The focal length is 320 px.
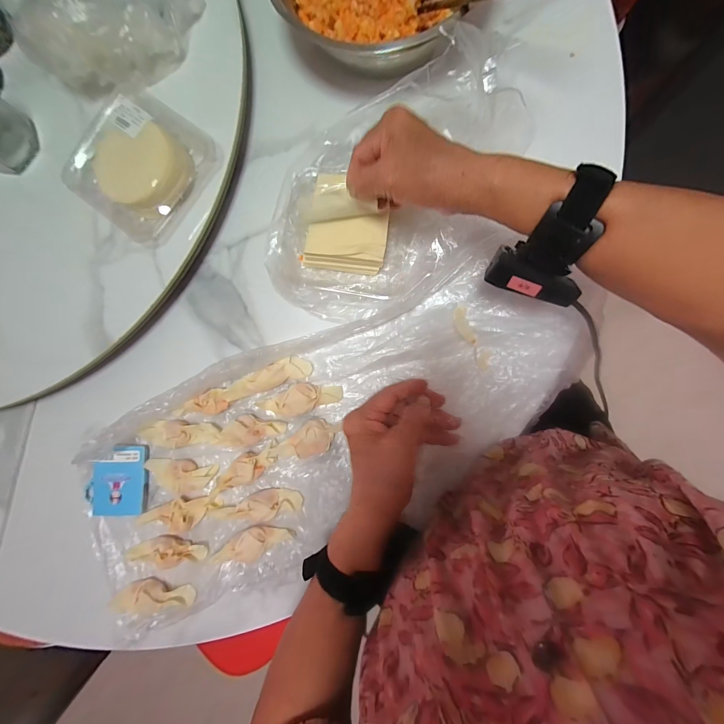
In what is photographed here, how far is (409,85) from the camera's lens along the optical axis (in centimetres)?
30.5

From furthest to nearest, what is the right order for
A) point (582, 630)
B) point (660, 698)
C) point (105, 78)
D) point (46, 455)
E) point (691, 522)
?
1. point (46, 455)
2. point (105, 78)
3. point (691, 522)
4. point (582, 630)
5. point (660, 698)

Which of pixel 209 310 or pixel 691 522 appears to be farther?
pixel 209 310

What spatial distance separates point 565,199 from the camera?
0.205 meters

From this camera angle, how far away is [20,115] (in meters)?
0.367

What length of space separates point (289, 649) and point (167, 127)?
507 mm

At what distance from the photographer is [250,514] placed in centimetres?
34.1

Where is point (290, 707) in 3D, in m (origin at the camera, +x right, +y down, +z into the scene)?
(-0.052, 0.251, 0.234)

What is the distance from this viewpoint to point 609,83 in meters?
0.330

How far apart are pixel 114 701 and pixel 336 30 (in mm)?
2127

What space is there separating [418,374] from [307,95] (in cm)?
34.6

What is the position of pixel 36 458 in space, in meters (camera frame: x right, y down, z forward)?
(-0.410, 0.121, 0.406)

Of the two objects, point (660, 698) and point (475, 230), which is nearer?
point (660, 698)

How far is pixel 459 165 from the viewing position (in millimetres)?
225

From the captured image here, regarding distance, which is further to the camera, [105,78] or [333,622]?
[105,78]

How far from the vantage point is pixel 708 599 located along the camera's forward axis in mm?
140

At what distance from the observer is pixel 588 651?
0.466 ft

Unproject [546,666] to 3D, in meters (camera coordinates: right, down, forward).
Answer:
(0.083, 0.137, 0.145)

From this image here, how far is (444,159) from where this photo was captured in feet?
0.742

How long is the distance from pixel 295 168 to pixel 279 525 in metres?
0.389

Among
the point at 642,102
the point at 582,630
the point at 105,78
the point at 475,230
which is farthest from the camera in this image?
the point at 642,102

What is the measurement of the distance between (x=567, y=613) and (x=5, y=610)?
67.0 cm

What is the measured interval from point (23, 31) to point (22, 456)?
445mm
